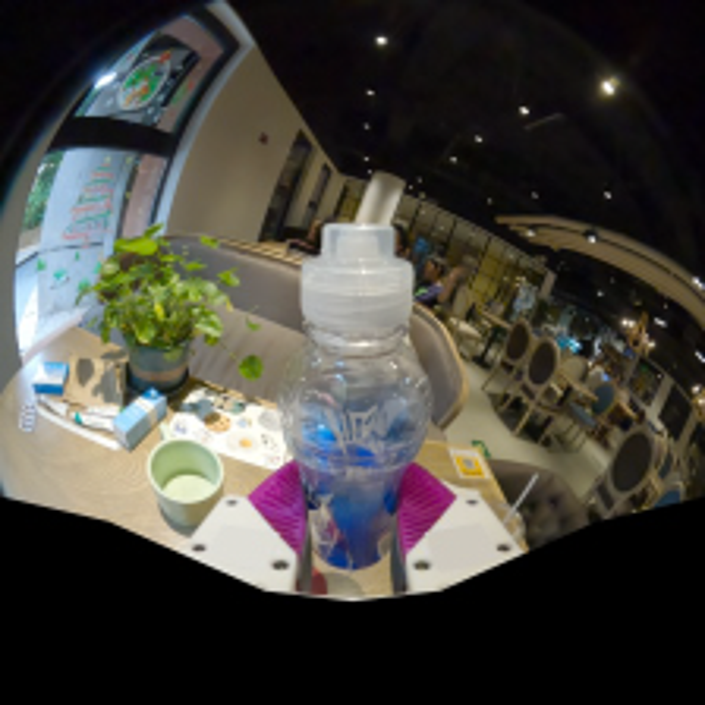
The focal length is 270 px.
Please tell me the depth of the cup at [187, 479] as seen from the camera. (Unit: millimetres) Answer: That's 305 mm.
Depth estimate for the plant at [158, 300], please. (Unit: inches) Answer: Somewhere near 13.0 in.
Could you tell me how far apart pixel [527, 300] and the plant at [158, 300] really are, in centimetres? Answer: Around 650.4 cm.
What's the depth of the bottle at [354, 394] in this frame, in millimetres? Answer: I'd estimate 81 mm.
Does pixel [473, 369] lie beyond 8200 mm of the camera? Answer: no
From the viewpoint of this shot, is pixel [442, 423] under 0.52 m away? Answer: no
